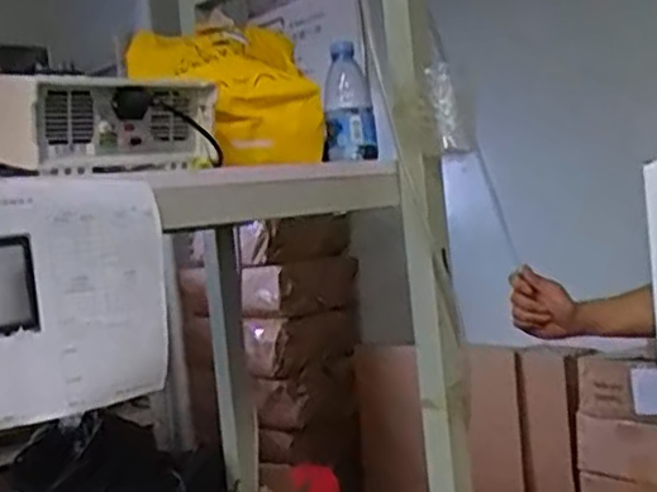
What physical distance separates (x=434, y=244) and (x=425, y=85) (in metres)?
0.197

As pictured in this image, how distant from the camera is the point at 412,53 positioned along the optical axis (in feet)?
3.339

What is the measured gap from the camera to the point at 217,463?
4.549 feet

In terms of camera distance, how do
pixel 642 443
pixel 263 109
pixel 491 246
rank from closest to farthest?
pixel 263 109
pixel 642 443
pixel 491 246

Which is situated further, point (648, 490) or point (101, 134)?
point (648, 490)

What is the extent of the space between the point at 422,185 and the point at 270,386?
69.53 inches

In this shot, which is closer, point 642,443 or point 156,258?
point 156,258

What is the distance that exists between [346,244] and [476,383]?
0.642 m

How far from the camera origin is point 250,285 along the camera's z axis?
8.742 feet

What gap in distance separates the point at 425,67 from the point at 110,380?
534mm

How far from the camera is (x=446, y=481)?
3.504ft

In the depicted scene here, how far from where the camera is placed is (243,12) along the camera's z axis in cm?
264.0

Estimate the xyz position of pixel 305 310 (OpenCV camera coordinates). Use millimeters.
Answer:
(-75, 212, 2718)

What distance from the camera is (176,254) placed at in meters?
2.935

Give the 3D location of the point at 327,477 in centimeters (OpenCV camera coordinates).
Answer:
(-0.4, 61.9, 221.3)

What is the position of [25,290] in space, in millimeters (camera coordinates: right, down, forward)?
(-262, 38, 702)

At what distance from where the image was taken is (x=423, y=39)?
102.2cm

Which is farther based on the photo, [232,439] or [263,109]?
[232,439]

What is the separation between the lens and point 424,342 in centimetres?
104.5

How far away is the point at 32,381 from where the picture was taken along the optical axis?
2.318ft

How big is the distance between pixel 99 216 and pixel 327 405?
2.109 meters

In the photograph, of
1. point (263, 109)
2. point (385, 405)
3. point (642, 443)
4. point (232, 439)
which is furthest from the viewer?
point (385, 405)

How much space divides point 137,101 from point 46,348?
26.0cm
